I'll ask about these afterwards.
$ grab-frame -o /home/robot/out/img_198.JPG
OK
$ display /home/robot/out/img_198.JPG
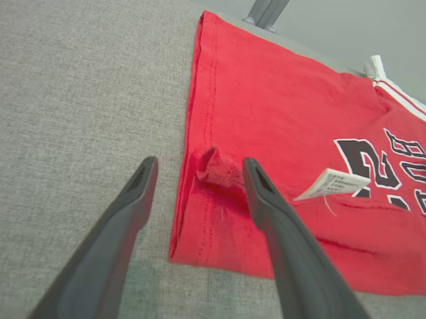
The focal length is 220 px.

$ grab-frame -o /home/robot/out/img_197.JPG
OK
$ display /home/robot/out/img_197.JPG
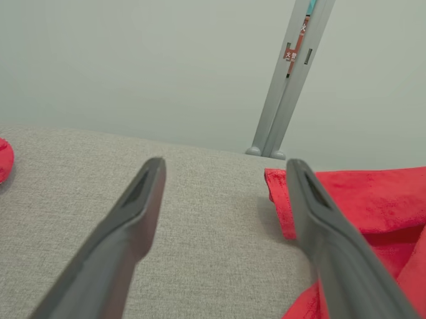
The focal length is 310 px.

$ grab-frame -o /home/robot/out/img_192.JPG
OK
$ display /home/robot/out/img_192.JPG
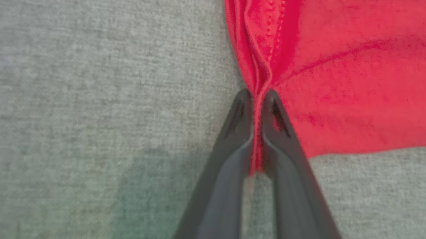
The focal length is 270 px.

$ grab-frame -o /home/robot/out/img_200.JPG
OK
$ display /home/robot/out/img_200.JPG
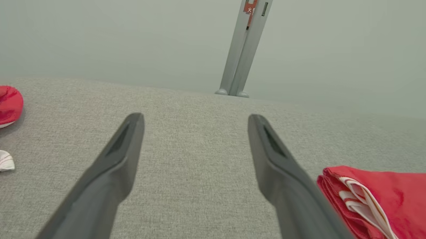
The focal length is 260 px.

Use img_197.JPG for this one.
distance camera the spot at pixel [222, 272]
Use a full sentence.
Measured from the camera, the spot at pixel [222, 272] is 0.246 m away.
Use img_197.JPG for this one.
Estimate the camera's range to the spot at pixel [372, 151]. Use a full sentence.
The camera is separated from the spot at pixel [372, 151] by 0.797 m.
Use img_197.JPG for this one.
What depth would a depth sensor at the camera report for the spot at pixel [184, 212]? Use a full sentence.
The depth of the spot at pixel [184, 212] is 0.298 m.
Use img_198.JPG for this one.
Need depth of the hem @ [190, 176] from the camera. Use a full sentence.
From where the picture was taken, the hem @ [190, 176] is about 0.140 m away.
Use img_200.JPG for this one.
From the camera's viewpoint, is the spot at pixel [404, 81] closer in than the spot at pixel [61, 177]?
No
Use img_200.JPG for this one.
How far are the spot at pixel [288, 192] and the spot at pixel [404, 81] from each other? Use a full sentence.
The estimated distance from the spot at pixel [404, 81] to the spot at pixel [288, 192] is 0.998 m.
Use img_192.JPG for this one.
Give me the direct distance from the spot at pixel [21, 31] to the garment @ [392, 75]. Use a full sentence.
Measured point to point, the spot at pixel [21, 31] and the garment @ [392, 75] are 0.131 m apart.
